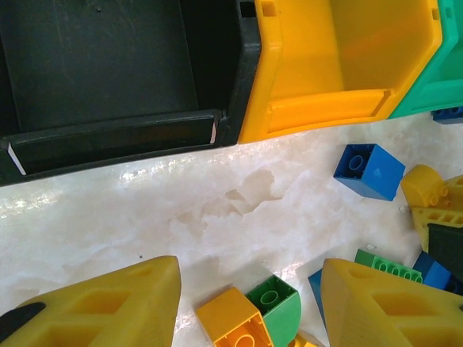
[request] Which side of the frame should the arm head for if it wants to touch the loose blue lego at 369,171: left or right?
[reply] right
[request] To get the black bin at 103,54 out of the picture by the longest sideways route, do I slide it left or right?
[reply] right
